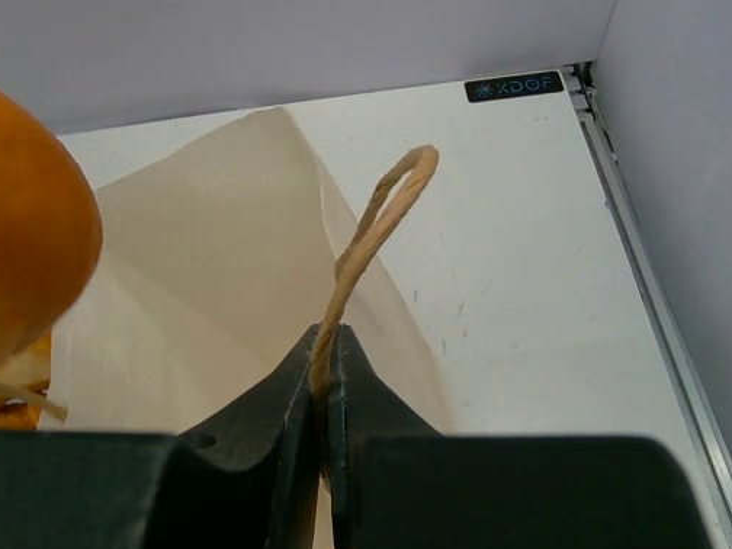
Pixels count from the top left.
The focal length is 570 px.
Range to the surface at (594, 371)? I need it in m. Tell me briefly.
Close to 0.505 m.
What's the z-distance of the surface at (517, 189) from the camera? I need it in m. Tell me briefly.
I'd estimate 0.600 m.
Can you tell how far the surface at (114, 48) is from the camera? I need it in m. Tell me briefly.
It's about 0.598 m away.
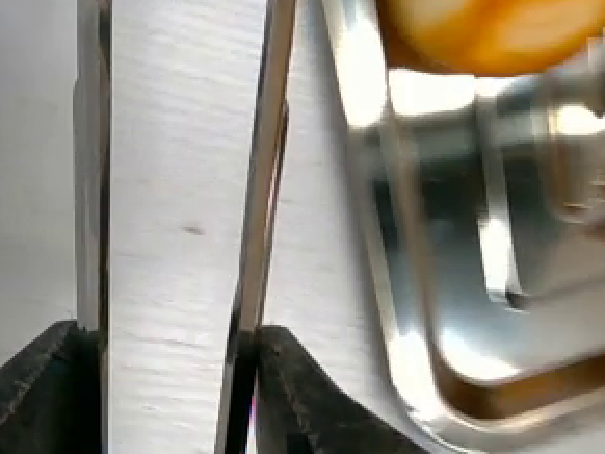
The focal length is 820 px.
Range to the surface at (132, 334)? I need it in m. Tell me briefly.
Close to 0.227 m.
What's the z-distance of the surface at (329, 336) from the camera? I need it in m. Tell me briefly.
I'd estimate 0.246 m.
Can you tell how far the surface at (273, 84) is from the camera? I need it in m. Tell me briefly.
It's about 0.227 m away.
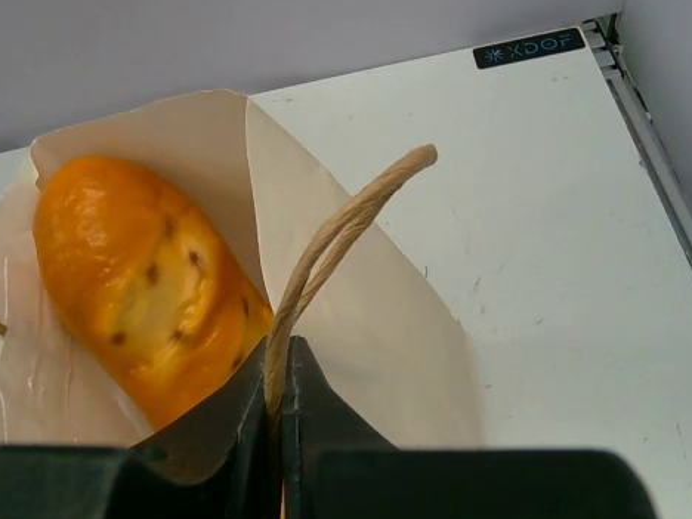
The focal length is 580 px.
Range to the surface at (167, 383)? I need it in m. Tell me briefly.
Close to 0.245 m.
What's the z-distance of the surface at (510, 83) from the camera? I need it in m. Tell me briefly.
I'd estimate 0.618 m.
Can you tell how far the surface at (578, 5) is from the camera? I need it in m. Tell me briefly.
It's about 0.631 m away.
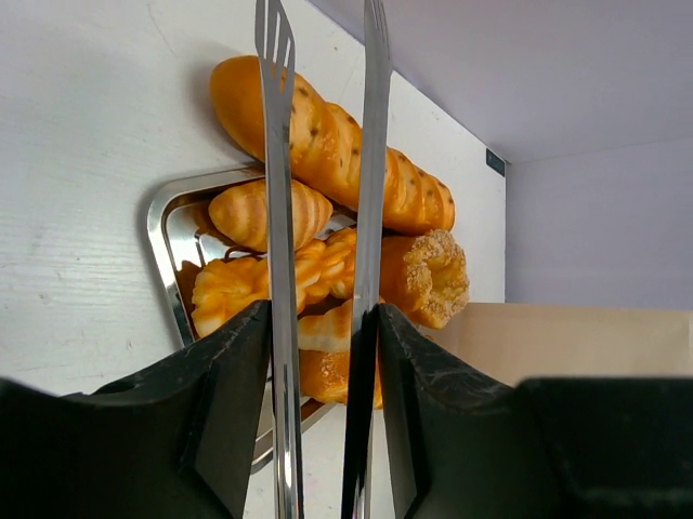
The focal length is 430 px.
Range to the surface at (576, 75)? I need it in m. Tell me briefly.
Close to 0.586 m.
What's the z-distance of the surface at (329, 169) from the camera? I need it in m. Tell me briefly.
I'd estimate 0.392 m.
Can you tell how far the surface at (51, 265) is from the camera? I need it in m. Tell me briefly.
It's about 0.267 m away.
